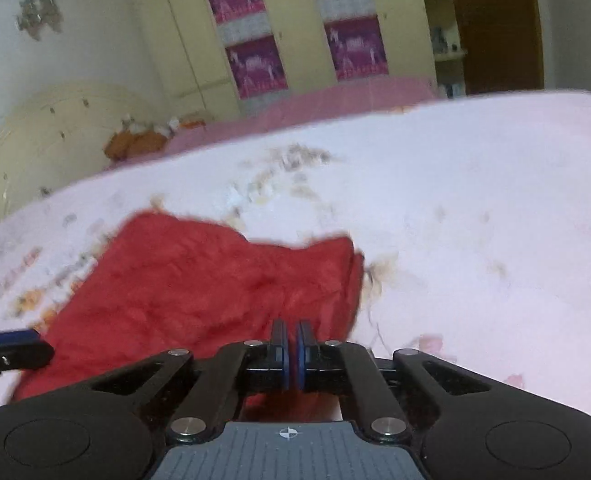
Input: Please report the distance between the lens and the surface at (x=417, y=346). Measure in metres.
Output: It's roughly 0.216 m from the lens.
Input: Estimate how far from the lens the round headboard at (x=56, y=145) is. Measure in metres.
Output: 1.418 m, roughly.
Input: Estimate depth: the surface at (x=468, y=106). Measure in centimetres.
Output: Somewhere near 55.2 cm.
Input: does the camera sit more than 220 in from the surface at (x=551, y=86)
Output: No
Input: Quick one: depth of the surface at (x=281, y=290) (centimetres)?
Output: It's about 19.8 cm away.
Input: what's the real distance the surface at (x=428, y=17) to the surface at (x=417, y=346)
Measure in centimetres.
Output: It's about 301.7 cm.
